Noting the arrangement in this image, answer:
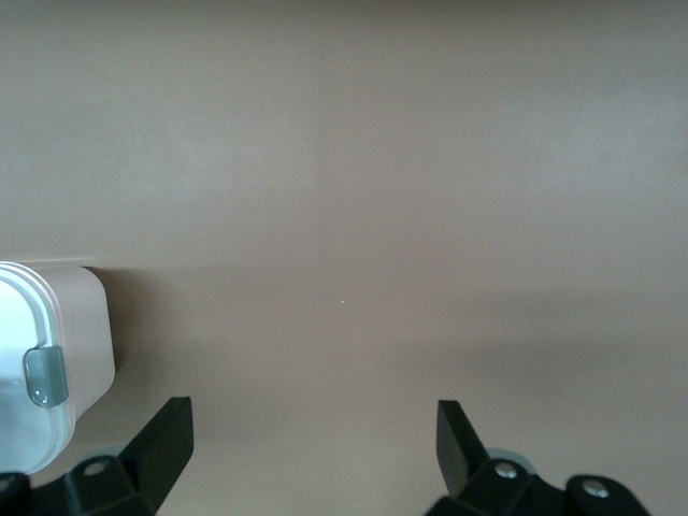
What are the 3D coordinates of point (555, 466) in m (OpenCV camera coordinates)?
(0.308, 0.305, 0.609)

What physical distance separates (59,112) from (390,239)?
486 millimetres

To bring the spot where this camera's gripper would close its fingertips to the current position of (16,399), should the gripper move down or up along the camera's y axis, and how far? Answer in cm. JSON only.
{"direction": "down", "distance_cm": 9.1}

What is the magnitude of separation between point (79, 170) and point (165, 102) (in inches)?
6.09

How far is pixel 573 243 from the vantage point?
1.867 feet

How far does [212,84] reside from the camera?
1.820ft

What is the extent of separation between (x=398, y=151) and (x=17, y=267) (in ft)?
1.552

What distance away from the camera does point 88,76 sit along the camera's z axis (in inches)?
21.95

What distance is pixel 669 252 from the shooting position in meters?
0.567

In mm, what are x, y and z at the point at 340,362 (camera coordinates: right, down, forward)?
(-9, 148, 598)

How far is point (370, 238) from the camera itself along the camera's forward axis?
575mm

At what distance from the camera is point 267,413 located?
2.002 ft

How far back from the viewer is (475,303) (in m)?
0.583

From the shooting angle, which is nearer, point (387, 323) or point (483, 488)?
point (483, 488)

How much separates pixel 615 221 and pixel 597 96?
17.0 cm

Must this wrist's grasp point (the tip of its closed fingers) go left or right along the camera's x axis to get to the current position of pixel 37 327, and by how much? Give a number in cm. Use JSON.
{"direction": "left", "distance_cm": 31.7}

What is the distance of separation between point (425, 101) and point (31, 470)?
0.645 meters

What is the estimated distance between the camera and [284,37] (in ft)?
1.790

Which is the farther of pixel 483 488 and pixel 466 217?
pixel 466 217

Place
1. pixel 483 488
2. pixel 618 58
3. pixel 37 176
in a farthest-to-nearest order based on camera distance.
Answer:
pixel 37 176, pixel 618 58, pixel 483 488

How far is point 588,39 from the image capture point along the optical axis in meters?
0.537

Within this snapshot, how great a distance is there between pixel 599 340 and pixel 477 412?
0.200 meters

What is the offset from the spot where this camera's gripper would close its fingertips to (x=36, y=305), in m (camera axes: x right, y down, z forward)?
(-0.321, -0.010, 0.275)

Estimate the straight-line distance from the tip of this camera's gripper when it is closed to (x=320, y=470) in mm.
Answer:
523

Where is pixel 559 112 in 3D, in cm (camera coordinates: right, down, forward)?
(28.3, -19.6, 54.9)

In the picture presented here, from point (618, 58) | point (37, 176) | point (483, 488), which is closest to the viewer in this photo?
point (483, 488)
